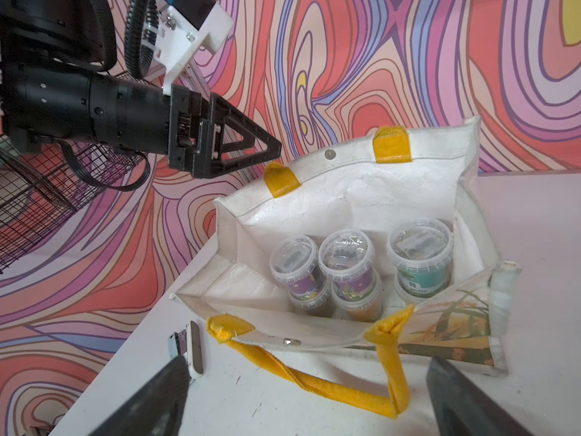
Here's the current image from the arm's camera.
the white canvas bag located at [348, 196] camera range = 14in
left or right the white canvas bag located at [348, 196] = right
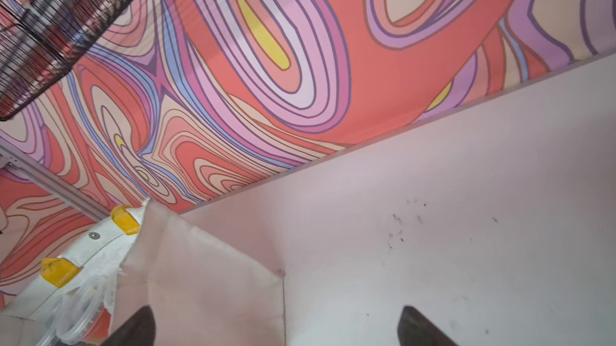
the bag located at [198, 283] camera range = 12in
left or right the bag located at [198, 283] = left
